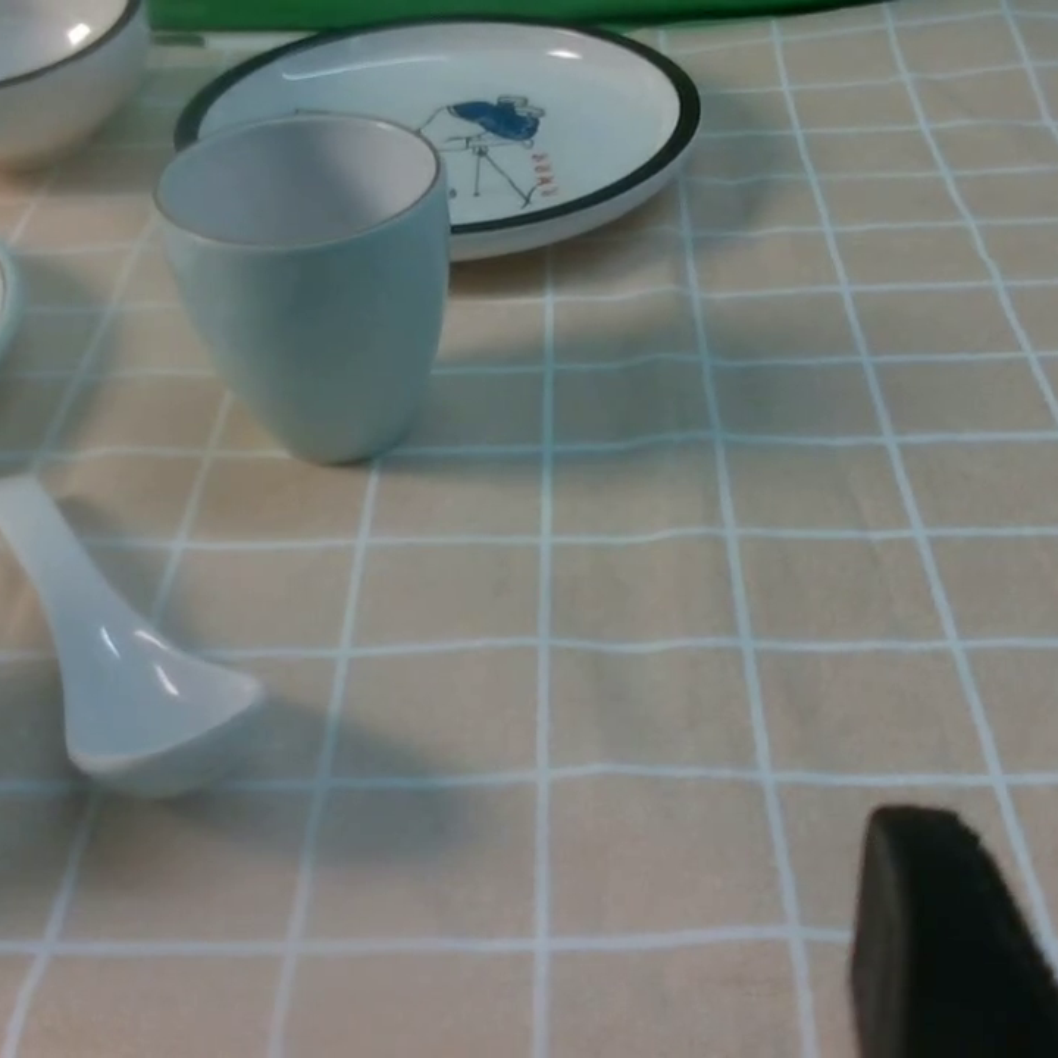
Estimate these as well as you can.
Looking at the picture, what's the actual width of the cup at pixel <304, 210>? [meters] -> Maybe 0.07 metres.
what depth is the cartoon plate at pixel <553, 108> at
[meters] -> Roughly 0.53 metres.
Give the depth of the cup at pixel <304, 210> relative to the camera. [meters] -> About 0.37 metres from the camera.
